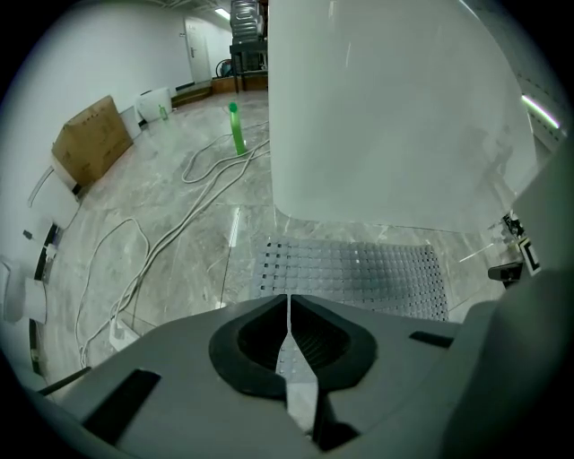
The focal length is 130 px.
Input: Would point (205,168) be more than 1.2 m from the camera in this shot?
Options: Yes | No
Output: No
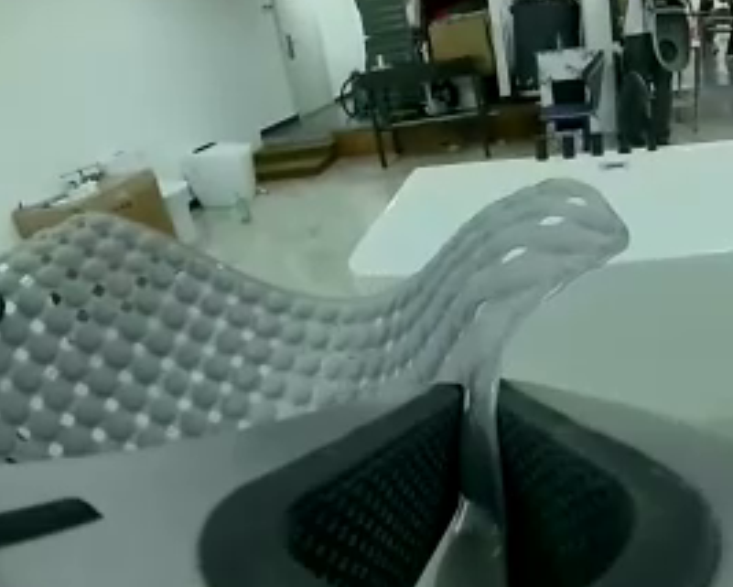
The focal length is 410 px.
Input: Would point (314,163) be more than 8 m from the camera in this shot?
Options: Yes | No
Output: No
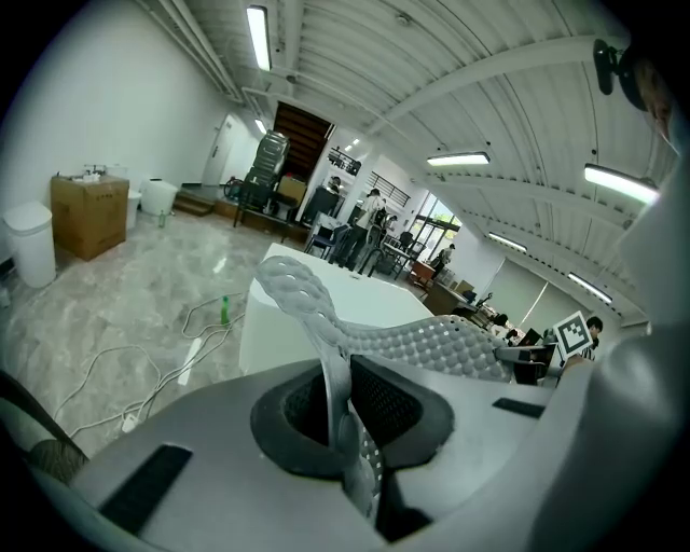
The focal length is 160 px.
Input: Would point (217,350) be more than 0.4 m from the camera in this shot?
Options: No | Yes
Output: Yes
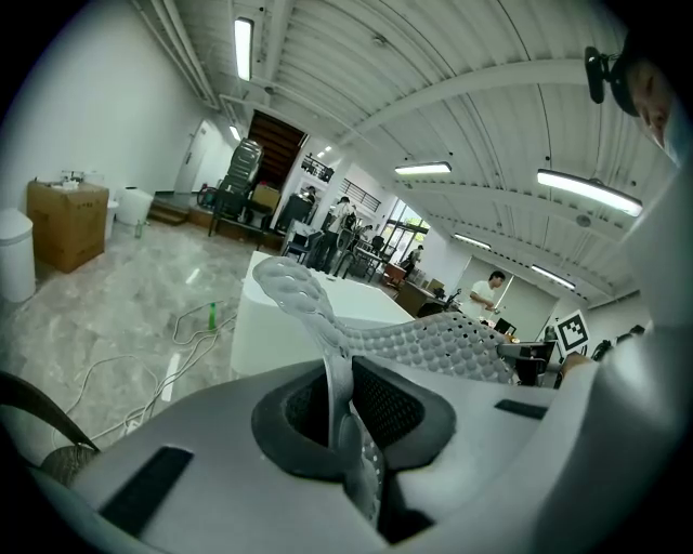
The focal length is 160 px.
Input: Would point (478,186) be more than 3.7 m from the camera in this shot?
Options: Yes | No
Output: No
